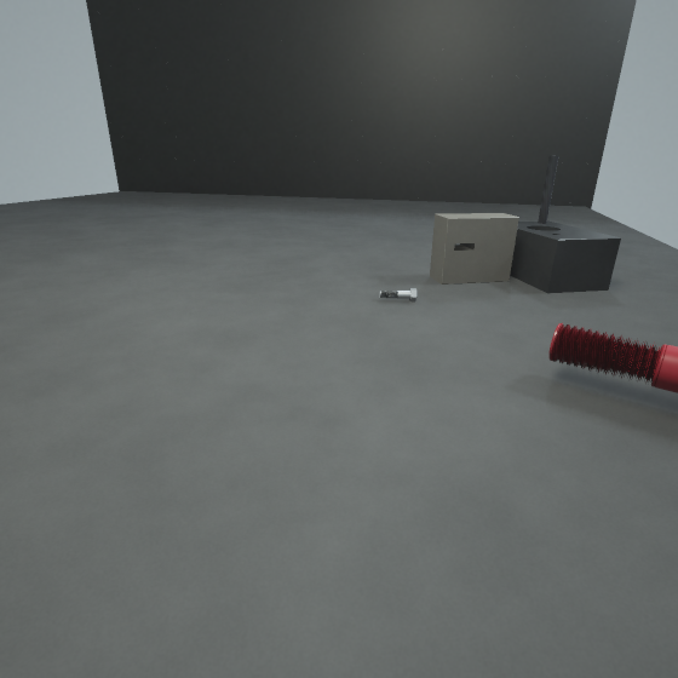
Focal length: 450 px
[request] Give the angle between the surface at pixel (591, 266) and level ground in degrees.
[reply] 90
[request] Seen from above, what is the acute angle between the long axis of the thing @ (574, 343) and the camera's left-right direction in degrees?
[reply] 38
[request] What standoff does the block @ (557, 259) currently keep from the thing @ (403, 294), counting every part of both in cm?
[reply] 11.2
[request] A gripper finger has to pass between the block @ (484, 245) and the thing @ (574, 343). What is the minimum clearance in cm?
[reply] 16.5
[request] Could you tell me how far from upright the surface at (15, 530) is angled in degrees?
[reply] 90
